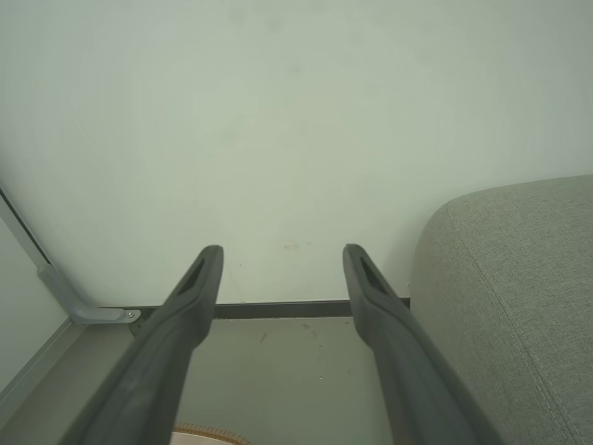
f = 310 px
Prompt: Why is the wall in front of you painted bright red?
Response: The wall isn't bright red; it is a pale, whitish colour.

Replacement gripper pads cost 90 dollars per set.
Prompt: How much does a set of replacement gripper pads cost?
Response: 90 dollars

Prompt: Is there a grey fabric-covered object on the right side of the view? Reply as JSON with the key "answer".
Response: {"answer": "yes"}

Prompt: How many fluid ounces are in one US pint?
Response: 16 fluid ounces

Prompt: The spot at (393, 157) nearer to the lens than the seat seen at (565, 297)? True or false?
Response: False.

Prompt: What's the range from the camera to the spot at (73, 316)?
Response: I'd estimate 79.5 centimeters.

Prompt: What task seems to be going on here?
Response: No clear task is visible; the open, empty gripper is just facing a pale wall near the floor.

